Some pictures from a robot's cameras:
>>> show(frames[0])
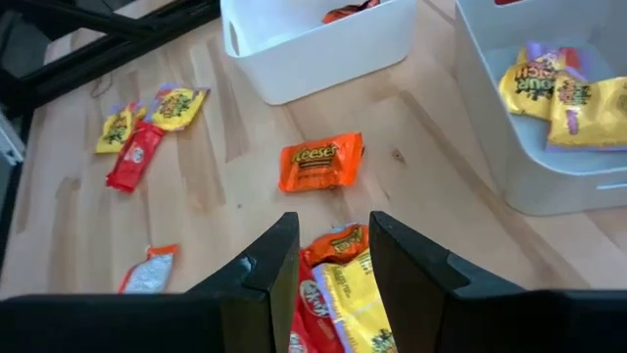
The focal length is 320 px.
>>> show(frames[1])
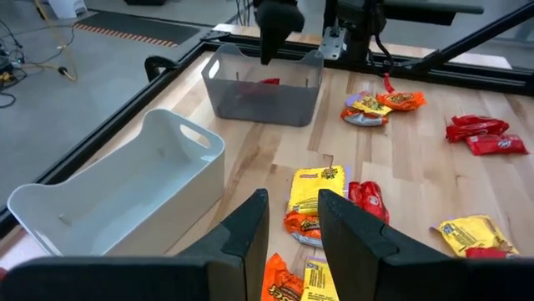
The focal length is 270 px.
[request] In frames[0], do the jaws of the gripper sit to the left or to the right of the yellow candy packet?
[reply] right
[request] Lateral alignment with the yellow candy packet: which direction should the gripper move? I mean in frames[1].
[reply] right
